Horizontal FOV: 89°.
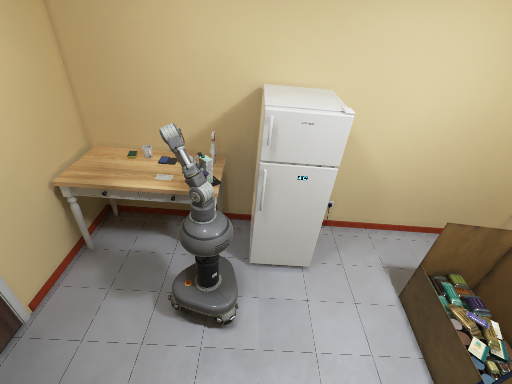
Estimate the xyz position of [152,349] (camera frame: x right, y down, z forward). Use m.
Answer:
(-0.695, 1.058, 1.762)

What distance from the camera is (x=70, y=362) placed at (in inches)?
65.42

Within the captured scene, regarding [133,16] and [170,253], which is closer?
[133,16]

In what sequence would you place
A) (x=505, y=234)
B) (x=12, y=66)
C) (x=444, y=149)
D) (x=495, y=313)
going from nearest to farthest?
(x=12, y=66) < (x=505, y=234) < (x=495, y=313) < (x=444, y=149)

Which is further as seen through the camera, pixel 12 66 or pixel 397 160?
pixel 397 160

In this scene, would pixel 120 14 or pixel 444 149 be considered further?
pixel 444 149

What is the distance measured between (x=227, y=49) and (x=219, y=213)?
48.60 inches

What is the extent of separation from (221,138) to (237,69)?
59.6cm

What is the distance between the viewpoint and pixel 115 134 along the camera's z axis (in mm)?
2354

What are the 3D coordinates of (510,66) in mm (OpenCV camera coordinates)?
(1940, -957, 2000)

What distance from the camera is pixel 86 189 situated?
199.2 centimetres

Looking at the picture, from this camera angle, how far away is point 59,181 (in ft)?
6.27

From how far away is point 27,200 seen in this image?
1.79 meters

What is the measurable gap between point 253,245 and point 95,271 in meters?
1.35

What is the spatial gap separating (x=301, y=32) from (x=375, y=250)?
212.1 cm

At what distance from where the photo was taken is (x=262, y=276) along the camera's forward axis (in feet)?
7.59

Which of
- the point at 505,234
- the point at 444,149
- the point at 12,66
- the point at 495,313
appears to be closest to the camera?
the point at 12,66

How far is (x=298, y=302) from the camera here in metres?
2.14

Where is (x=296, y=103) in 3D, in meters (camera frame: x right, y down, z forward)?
(0.260, -0.567, 1.682)

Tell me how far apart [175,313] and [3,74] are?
74.30 inches

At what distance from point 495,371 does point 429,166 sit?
1.65 m

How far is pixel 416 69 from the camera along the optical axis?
2019 mm

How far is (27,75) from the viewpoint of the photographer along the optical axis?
1.72m
